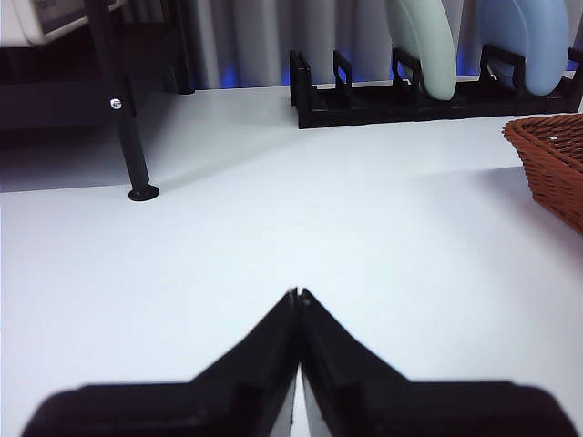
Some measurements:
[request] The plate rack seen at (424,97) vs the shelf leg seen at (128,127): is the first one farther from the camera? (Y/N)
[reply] Y
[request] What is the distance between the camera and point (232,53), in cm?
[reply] 73.7 cm
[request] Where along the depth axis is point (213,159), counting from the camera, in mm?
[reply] 480 mm
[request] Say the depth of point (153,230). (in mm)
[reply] 357 mm
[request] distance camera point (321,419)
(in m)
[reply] 0.088 m
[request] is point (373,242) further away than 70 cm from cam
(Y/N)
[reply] N
